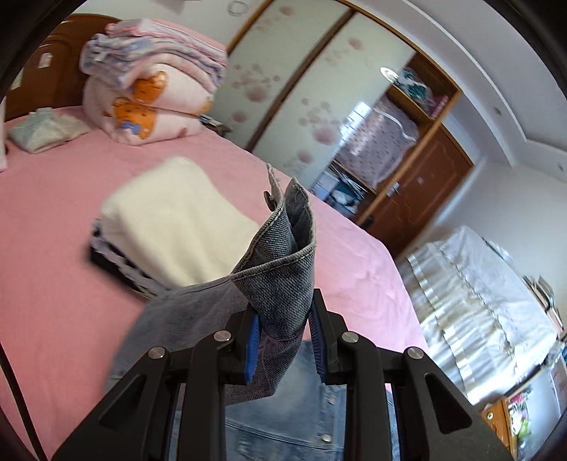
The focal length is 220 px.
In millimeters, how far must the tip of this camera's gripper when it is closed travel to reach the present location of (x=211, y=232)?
285

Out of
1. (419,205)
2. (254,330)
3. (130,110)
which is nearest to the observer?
(254,330)

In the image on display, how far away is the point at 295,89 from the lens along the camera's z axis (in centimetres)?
153.1

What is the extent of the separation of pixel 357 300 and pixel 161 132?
1036 millimetres

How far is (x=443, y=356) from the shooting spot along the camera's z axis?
877 mm

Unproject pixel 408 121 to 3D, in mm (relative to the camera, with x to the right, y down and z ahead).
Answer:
(1171, -1099, 1571)

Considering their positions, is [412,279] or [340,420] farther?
[412,279]

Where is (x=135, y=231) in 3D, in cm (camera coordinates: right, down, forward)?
(-20.6, -1.1, 25.6)

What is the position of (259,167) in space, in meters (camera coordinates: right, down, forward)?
(-0.139, -0.420, 1.225)

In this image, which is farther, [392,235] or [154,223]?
[392,235]

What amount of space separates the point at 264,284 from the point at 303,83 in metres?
1.934

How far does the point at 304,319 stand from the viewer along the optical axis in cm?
10.6

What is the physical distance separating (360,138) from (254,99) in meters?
1.008

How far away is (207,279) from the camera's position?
31.1cm

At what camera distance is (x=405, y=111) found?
5.064 feet

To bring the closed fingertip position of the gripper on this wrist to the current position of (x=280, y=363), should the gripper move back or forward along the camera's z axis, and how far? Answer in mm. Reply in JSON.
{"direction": "back", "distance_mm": 23}

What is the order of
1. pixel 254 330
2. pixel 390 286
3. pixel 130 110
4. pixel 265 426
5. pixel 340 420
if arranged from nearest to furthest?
1. pixel 254 330
2. pixel 265 426
3. pixel 340 420
4. pixel 130 110
5. pixel 390 286

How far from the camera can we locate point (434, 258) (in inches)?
57.77

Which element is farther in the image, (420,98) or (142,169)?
(420,98)

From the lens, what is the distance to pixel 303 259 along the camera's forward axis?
0.095 meters

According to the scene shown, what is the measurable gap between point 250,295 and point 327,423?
39.4 centimetres

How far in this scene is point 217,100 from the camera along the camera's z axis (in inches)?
64.95

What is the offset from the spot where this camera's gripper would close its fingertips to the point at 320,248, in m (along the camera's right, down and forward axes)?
(0.154, -0.001, 0.760)

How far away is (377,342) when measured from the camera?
0.592m

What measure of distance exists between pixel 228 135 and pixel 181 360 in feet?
6.802

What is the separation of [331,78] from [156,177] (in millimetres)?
1753

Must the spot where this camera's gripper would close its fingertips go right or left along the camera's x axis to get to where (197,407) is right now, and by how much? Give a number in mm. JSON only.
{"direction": "left", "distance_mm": 23}
